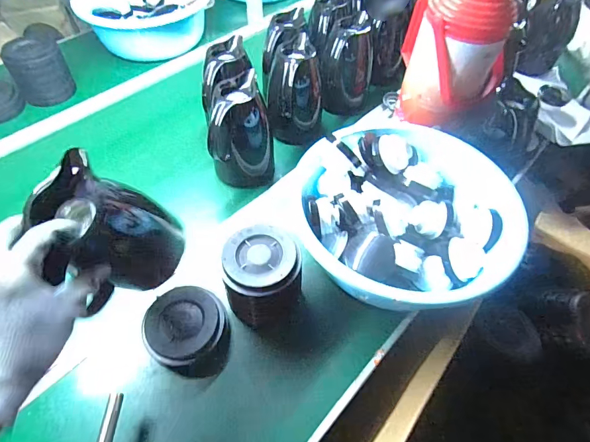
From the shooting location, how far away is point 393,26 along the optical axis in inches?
37.12

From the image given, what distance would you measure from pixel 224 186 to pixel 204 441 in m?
0.47

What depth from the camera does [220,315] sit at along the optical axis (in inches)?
22.63

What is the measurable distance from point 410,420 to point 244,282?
332 millimetres

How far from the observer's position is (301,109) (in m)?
0.82

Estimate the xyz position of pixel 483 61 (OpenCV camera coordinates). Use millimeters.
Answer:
(338, -287, 668)

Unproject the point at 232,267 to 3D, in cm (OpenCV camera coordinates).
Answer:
(-9.1, 6.8, 53.9)

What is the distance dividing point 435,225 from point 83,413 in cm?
61.3

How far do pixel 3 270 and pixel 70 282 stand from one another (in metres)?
0.05

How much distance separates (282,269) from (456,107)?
19.08 inches

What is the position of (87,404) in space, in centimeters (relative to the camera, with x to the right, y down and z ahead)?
(-30.0, 26.5, 53.7)

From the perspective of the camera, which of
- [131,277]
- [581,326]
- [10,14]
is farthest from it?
[10,14]

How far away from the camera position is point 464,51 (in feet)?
2.18

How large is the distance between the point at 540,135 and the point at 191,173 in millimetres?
809

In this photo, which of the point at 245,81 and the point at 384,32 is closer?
the point at 245,81

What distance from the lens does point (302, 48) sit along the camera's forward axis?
78.9cm

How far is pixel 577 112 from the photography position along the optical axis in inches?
37.46

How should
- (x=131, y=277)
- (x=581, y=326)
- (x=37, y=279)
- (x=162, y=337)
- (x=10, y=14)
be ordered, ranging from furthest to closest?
(x=10, y=14) > (x=581, y=326) > (x=162, y=337) > (x=131, y=277) > (x=37, y=279)

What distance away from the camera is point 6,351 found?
11.43 inches

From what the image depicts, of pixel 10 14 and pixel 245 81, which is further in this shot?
pixel 10 14

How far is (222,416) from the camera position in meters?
0.54

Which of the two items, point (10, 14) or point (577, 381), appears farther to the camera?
point (10, 14)

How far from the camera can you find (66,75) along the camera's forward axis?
98.7cm
